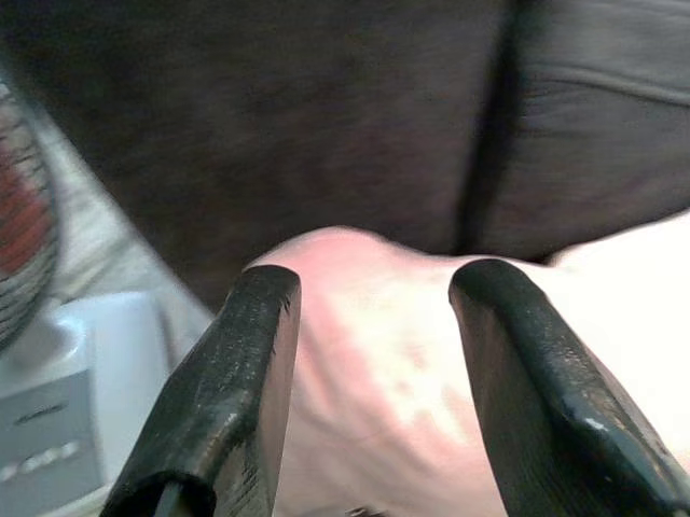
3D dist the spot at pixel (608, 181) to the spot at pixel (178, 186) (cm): 24
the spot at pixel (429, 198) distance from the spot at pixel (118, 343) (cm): 42
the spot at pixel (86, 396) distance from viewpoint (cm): 46
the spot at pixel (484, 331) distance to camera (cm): 8
